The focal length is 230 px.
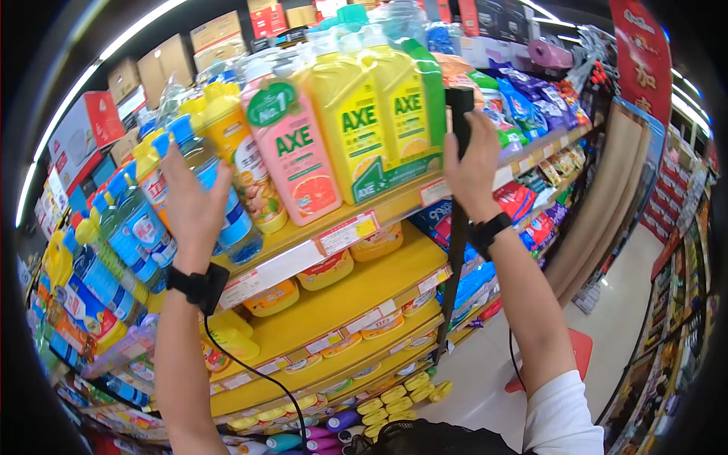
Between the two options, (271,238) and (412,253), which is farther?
(412,253)

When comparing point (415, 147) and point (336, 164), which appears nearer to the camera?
point (336, 164)

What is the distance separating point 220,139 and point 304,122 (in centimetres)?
11.4

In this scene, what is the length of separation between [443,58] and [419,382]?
1460 millimetres

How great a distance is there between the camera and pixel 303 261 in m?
0.328

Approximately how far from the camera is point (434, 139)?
35.1cm

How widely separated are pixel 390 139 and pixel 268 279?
0.890 feet

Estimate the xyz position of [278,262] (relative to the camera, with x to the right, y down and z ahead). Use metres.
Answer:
(-0.133, 0.039, 0.314)

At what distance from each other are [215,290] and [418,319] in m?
0.654

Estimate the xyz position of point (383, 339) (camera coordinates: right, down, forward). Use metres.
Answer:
(0.039, 0.339, 0.702)

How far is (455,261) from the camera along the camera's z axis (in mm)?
577

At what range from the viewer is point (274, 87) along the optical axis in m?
0.214

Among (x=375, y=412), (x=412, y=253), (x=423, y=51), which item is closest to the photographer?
(x=423, y=51)

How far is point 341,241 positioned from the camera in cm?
34.3

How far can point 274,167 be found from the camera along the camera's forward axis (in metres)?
0.272

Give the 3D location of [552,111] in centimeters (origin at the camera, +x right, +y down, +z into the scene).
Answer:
(66.3, -45.3, 56.3)

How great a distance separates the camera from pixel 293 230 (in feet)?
1.136

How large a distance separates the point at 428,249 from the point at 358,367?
1.550 feet

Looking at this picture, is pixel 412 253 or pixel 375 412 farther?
pixel 375 412

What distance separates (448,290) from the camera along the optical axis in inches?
26.52

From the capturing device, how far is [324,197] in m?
0.331

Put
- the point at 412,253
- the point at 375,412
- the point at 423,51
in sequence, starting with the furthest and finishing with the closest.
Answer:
the point at 375,412 → the point at 412,253 → the point at 423,51

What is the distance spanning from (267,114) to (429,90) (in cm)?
23.4
